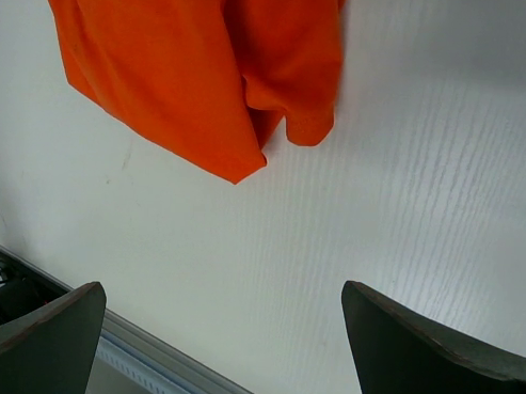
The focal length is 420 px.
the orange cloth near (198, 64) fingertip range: 0.14 m.
